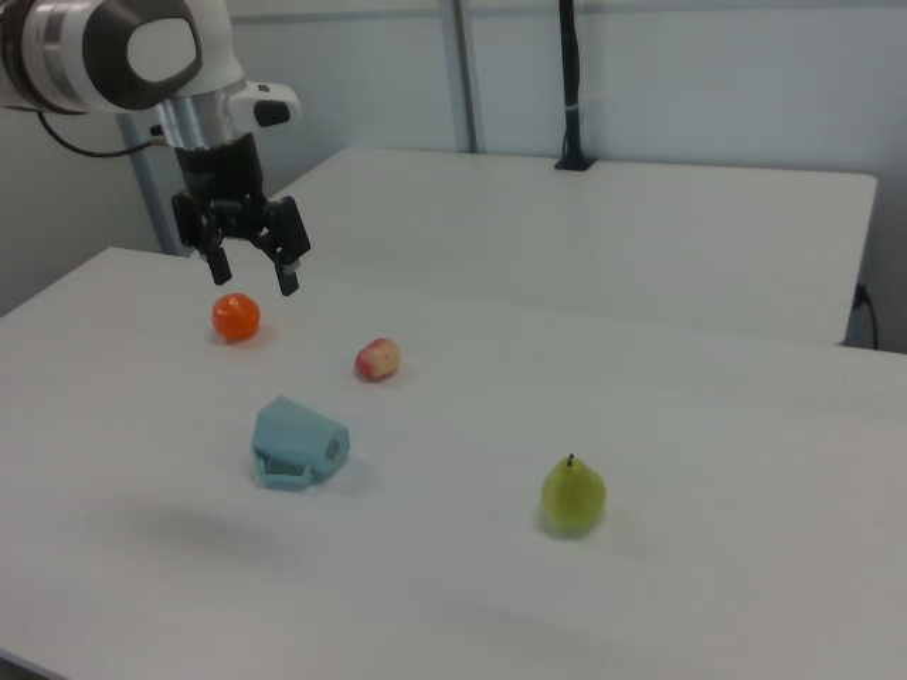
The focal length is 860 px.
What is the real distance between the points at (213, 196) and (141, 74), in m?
0.159
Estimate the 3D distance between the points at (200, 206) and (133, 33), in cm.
22.8
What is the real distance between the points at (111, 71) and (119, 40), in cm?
2.5
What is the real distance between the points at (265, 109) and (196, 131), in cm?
6.7
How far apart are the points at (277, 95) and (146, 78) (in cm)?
14.2
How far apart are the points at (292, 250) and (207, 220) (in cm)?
9.8
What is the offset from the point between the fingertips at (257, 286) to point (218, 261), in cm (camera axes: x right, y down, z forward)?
-4.2, -2.8, 0.6
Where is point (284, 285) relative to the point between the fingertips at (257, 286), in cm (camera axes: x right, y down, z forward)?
3.6, 0.1, -3.7
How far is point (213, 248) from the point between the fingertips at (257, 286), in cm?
6.2
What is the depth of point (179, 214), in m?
0.897
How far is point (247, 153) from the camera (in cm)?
82.5
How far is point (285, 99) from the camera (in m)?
0.806
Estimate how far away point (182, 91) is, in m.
0.765
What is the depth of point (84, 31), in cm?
66.0
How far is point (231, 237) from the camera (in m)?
0.880
